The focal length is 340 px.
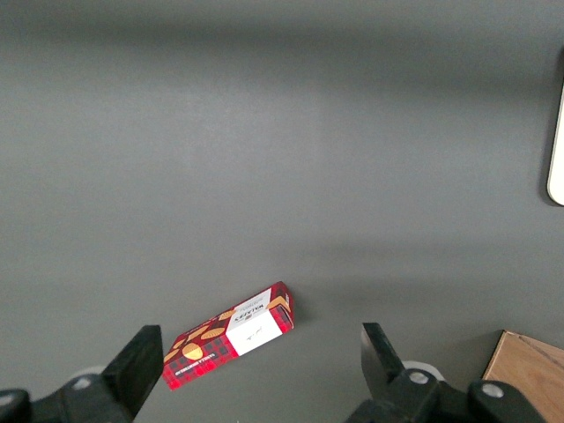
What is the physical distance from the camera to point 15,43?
51.2cm

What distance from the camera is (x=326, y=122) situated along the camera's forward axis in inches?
20.79

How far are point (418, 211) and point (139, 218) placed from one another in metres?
0.451

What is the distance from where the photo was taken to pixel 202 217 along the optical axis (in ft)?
1.816

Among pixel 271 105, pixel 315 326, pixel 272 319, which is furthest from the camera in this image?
pixel 315 326

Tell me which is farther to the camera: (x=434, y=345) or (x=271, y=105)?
(x=434, y=345)

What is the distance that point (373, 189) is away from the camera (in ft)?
1.787

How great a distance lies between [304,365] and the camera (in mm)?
591

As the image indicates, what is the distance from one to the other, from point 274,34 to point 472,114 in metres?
0.327

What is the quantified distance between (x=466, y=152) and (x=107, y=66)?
57.0cm

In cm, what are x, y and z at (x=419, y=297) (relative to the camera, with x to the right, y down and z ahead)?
(22.7, 13.6, 57.2)

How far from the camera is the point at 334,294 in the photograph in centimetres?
57.2

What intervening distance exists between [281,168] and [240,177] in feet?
0.220

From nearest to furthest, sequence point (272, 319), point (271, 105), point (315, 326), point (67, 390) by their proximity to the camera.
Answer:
point (67, 390)
point (272, 319)
point (271, 105)
point (315, 326)

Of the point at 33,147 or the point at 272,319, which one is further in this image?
the point at 33,147

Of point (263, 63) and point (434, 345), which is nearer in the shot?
point (263, 63)

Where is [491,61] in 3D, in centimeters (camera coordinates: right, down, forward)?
(31.2, -23.4, 51.2)

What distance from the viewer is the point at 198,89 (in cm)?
52.2

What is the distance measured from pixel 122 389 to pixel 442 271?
1.826ft

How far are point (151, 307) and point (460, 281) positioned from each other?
1.714 ft

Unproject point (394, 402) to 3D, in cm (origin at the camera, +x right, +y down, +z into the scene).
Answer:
(2.8, 4.7, 8.5)

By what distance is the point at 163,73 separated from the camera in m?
0.519

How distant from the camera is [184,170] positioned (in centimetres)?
54.2
